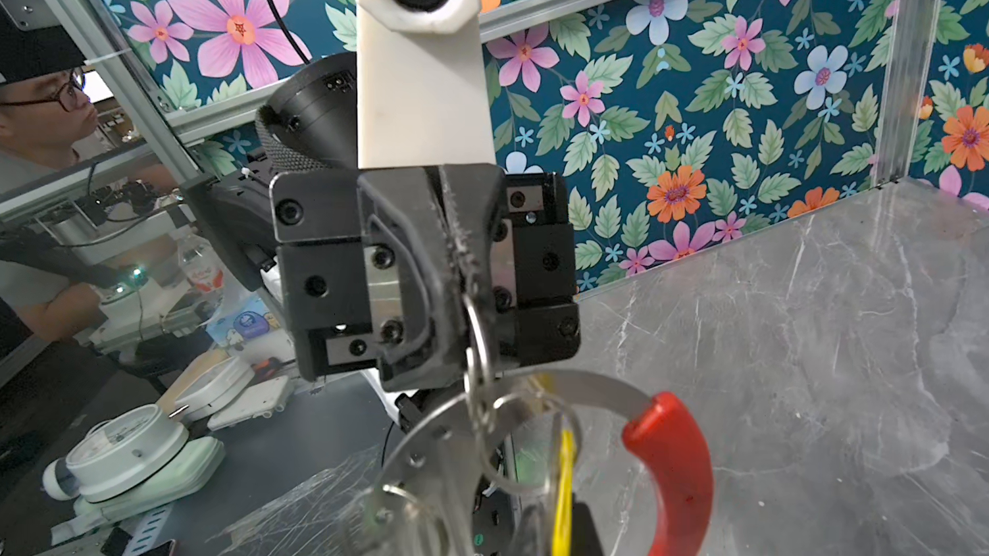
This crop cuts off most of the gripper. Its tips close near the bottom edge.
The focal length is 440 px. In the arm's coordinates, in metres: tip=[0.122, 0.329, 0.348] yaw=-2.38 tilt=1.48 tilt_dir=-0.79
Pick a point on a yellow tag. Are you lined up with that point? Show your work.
Yellow tag: pixel (563, 511)
Where the gripper would land if it went straight down: below the image
Offset right in the image ≈ 0.006 m
Offset up in the image ≈ -0.005 m (measured parallel to the ground, though from here the point appears above the landing spot)
Image right, in the arm's axes = (cos(yaw), sin(yaw)) = (cos(-2.38), sin(-2.38)) = (-0.724, -0.690)
Image up, in the arm's axes = (-sin(yaw), cos(yaw)) = (0.690, -0.724)
Move = offset right × image right + offset up × image up = 0.006 × (-0.724, -0.690) + (-0.005) × (0.690, -0.724) = (-0.008, -0.001) m
Goal = tip + move = (0.122, 0.329) + (-0.008, -0.001) = (0.114, 0.328) m
Length of the move = √((-0.008)² + (-0.001)²) = 0.008 m
Lined up (within 0.02 m)? 0.008 < 0.02, so yes
